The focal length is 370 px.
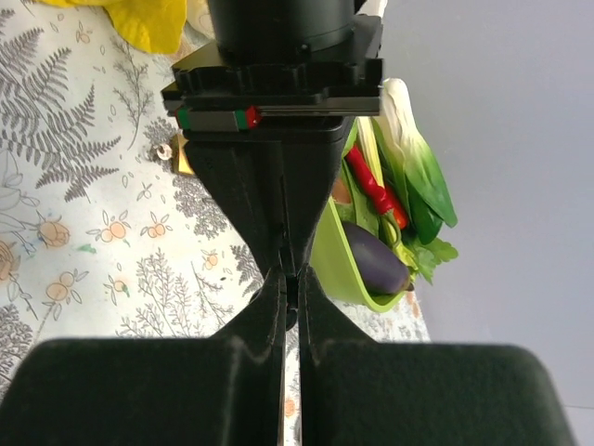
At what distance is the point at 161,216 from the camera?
0.313 m

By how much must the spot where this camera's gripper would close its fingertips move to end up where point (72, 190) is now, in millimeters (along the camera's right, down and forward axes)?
(-160, -46, 110)

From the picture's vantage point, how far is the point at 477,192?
62.9 centimetres

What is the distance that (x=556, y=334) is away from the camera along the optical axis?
2.120 feet

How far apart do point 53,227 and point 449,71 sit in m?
0.589

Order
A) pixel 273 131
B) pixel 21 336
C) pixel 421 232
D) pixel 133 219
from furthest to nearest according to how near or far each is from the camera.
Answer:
pixel 421 232 → pixel 133 219 → pixel 21 336 → pixel 273 131

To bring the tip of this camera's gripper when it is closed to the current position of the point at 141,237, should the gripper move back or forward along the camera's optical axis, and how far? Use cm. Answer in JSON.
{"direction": "forward", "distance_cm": 14.6}

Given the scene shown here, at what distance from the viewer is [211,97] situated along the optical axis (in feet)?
0.406

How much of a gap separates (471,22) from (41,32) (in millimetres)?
558

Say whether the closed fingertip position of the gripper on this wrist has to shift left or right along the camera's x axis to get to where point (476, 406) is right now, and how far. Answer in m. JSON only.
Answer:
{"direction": "right", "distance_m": 0.016}

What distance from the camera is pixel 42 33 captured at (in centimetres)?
26.3

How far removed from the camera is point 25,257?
22.9 cm

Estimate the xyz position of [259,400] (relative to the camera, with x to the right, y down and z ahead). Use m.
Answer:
(-0.005, 0.025, 0.052)

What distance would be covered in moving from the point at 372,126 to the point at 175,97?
438 millimetres

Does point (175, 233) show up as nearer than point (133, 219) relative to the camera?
No

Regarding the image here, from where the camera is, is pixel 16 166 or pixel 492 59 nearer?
pixel 16 166

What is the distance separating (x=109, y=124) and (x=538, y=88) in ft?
1.896

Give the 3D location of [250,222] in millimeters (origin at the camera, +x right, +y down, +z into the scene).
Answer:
(-20, -2, 153)

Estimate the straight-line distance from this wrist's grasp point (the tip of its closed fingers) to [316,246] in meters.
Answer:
0.280

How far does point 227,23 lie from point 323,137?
55 millimetres

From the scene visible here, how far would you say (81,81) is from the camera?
0.916 feet

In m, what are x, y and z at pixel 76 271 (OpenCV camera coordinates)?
(-0.154, 0.031, 0.252)

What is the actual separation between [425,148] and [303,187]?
0.436 metres

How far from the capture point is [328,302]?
0.102 m

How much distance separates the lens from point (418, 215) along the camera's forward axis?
53.3 centimetres

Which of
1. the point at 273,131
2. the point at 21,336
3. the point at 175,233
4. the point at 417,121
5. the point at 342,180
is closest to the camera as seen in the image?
the point at 273,131

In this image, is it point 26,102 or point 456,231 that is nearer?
point 26,102
